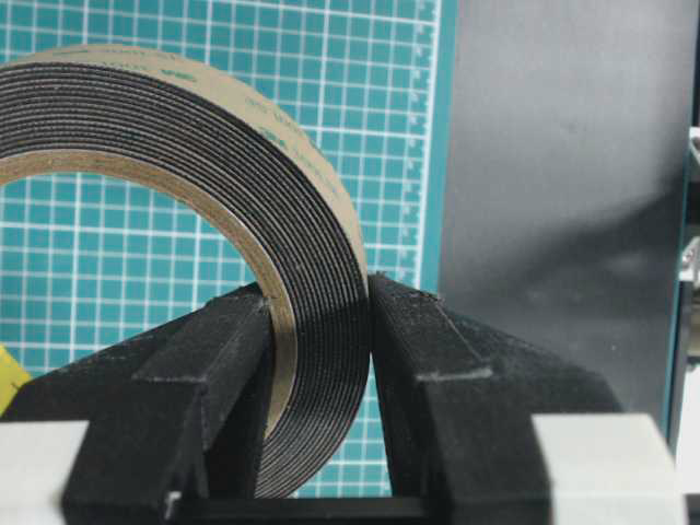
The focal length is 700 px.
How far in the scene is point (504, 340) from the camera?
110 mm

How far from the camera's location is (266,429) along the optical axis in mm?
143

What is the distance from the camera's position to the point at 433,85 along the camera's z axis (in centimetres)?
31.1

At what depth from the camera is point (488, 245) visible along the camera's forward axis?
32.0cm

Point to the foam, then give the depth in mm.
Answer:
(220, 164), 121 mm

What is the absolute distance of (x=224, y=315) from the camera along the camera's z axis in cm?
12.3

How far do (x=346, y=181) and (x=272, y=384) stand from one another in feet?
0.574

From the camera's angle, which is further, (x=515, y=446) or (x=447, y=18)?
(x=447, y=18)

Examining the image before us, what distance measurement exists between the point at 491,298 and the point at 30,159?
0.242 m

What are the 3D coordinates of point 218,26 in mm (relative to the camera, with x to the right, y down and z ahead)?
(-50, -98, 296)

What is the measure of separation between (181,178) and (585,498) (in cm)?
8.4

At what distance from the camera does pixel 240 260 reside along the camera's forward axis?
30.2cm

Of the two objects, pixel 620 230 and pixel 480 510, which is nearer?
pixel 480 510

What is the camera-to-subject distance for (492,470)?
7.2cm

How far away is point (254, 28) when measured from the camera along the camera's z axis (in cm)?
29.8

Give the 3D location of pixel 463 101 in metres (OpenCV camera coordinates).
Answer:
(0.057, -0.071, 0.313)

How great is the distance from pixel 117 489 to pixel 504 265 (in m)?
0.273

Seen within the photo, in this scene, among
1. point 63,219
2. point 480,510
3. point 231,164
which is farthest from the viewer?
point 63,219
